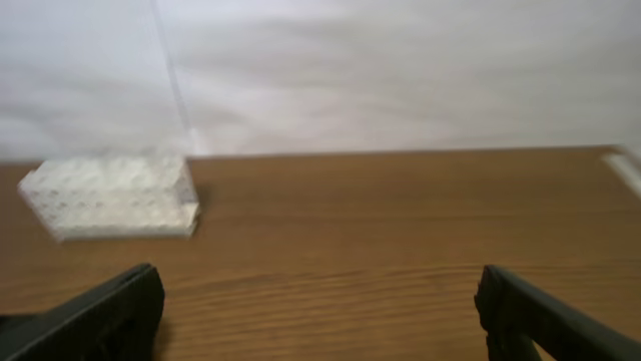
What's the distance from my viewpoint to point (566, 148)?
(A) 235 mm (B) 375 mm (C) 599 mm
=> (C)
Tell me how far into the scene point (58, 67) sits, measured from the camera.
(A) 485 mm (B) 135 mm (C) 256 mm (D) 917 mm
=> (A)
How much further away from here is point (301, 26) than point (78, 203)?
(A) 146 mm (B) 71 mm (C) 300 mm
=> (B)
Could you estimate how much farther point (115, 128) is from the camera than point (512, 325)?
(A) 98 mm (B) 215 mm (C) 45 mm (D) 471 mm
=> (D)
